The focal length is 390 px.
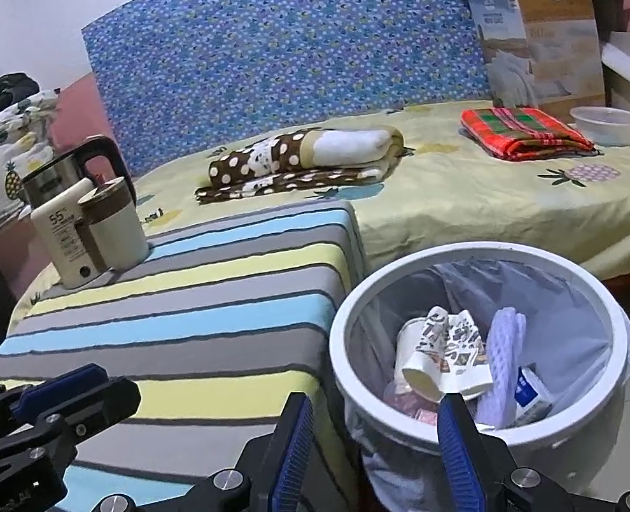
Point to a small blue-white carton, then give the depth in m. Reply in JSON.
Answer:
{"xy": [534, 392], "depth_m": 0.272}

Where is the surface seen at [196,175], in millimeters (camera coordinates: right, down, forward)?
(-413, -285, 1306)

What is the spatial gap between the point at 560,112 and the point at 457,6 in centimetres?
61.0

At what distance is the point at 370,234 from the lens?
674mm

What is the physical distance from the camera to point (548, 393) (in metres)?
0.285

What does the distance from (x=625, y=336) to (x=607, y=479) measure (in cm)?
55.2

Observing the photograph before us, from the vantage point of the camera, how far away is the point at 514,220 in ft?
1.998

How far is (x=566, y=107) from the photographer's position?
101.3 centimetres

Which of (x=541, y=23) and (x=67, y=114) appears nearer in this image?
(x=541, y=23)

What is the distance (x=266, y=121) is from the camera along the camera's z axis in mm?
1551

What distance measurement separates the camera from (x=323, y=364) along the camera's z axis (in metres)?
0.312

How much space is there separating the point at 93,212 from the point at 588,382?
2.096 ft

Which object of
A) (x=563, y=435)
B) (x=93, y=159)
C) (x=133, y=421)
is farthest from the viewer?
(x=93, y=159)

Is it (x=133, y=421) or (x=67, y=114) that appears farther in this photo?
(x=67, y=114)

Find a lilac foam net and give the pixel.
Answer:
(504,343)

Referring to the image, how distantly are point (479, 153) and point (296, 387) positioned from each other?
0.795 metres

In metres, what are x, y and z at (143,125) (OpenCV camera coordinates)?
(-0.777, -0.599, 1.576)

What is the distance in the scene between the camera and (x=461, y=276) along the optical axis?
0.382m

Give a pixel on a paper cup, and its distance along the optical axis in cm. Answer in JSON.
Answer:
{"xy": [418, 359], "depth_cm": 29.1}

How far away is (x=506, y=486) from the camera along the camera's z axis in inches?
2.50
